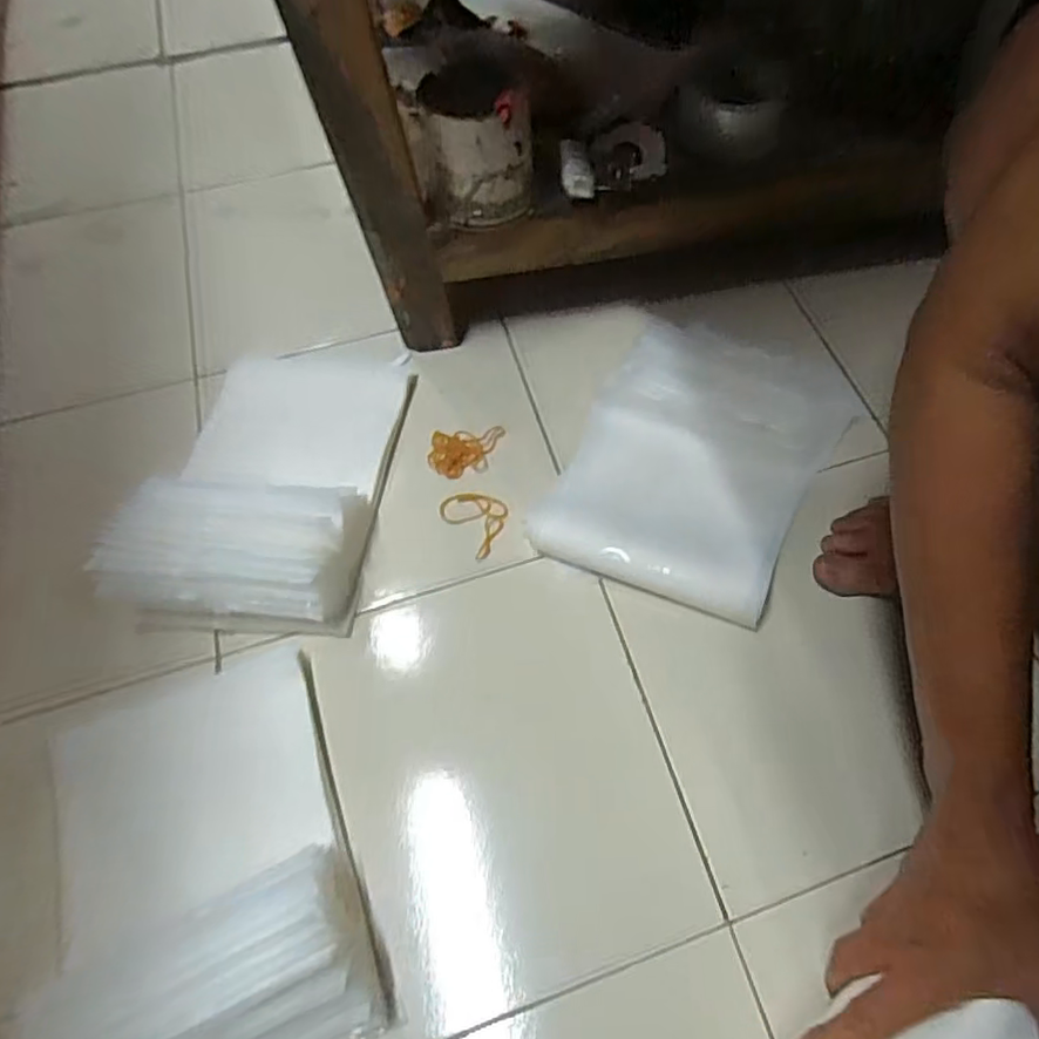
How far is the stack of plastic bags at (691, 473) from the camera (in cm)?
62.1
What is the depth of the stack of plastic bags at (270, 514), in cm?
61.1
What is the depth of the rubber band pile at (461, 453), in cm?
64.7
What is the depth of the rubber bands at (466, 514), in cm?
61.9
